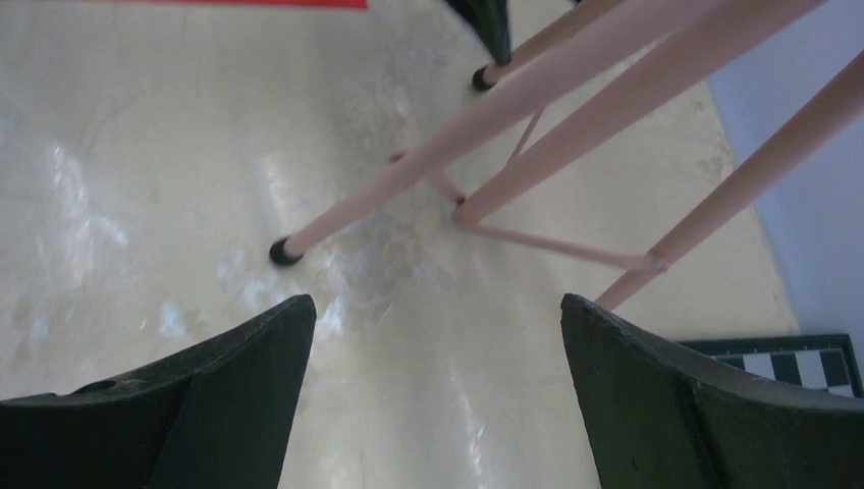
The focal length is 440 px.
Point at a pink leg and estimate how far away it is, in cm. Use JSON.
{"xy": [739, 24], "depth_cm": 12.4}
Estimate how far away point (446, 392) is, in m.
0.33
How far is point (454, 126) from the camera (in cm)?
16.6
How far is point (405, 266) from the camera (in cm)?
34.0
